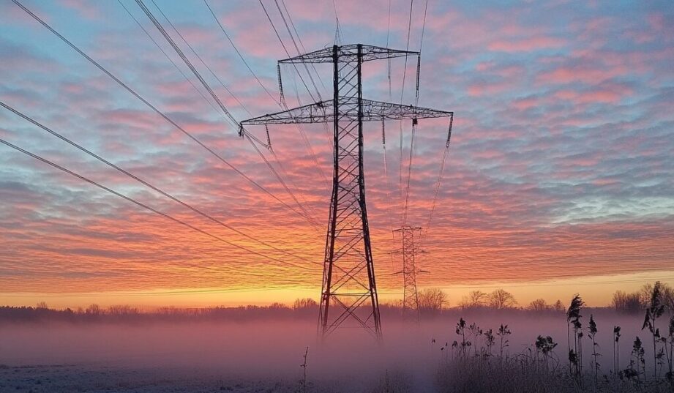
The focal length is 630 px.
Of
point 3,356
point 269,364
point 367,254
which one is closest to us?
point 367,254

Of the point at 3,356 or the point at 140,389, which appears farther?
the point at 3,356

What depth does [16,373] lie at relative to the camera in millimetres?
47031

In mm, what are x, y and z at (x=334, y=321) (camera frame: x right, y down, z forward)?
(-125, 7141, 36188)

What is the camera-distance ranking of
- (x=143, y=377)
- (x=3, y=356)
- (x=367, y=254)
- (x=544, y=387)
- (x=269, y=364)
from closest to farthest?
(x=544, y=387) → (x=367, y=254) → (x=143, y=377) → (x=269, y=364) → (x=3, y=356)

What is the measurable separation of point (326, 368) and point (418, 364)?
21.9 ft

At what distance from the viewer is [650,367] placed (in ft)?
126

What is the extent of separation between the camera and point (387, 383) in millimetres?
26594

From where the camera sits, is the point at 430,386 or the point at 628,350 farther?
the point at 628,350

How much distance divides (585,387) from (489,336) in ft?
29.8

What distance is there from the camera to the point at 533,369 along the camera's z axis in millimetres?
25062

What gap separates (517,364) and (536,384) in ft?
13.5

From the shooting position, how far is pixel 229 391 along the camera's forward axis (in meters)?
29.5

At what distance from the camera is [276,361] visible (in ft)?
175

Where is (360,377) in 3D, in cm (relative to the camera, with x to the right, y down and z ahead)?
(121, 937, 3275)

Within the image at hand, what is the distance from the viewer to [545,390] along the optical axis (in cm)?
2147

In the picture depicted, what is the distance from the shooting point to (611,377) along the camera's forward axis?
2677 cm

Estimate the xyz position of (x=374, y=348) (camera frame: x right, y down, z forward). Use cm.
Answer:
(249, 1015, 4228)

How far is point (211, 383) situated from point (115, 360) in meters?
35.0

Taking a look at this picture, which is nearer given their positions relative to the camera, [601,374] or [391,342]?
[601,374]

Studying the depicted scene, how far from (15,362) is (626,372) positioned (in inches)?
2449

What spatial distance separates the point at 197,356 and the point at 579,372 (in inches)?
2122

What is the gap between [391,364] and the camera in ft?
126
